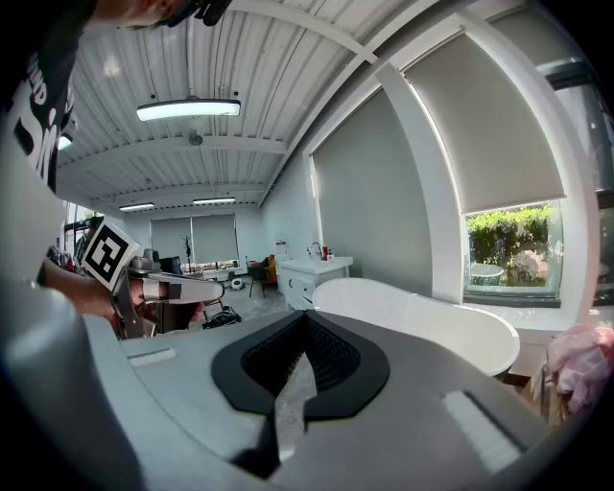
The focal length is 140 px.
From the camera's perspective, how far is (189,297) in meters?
0.137

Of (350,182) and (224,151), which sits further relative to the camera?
(224,151)

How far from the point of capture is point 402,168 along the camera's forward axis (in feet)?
3.448

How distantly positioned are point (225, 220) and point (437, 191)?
16.869ft

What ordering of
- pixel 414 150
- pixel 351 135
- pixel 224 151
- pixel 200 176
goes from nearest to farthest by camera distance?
pixel 414 150 < pixel 351 135 < pixel 224 151 < pixel 200 176

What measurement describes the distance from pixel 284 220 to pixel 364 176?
7.083 ft

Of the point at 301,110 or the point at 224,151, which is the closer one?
the point at 301,110

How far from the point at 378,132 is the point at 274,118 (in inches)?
58.39

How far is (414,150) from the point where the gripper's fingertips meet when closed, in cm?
127.3

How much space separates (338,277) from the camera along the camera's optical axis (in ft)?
4.913

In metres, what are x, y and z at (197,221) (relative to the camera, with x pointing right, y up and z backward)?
(-3.601, 0.643, -3.976)

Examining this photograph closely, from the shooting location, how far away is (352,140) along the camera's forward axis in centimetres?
147.4

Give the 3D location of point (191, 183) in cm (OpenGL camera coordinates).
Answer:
(-300.3, 146.8, -296.3)

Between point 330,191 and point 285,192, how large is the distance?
4.613 ft

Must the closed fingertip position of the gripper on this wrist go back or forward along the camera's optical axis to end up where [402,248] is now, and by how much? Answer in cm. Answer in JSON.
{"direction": "forward", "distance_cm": 104.7}

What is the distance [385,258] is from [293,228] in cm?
191.6

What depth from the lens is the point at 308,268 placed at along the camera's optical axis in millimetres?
1378

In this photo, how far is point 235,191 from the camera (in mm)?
3652

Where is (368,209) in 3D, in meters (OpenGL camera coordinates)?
(0.630, 0.330, -1.436)

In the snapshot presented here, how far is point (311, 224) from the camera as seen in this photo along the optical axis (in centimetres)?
223.7

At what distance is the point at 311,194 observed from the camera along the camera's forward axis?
7.381ft

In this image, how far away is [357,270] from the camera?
166.0cm

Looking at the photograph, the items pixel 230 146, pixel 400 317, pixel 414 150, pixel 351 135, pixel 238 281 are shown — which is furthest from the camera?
pixel 238 281

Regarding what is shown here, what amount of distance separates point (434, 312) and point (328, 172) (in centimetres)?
197.6

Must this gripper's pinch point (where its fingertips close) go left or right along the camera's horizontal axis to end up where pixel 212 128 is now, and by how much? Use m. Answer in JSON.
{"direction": "left", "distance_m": 1.409}

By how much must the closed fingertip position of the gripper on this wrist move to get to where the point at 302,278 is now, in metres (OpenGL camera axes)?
(-0.059, -0.354, -1.425)

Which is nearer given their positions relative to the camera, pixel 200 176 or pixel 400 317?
pixel 400 317
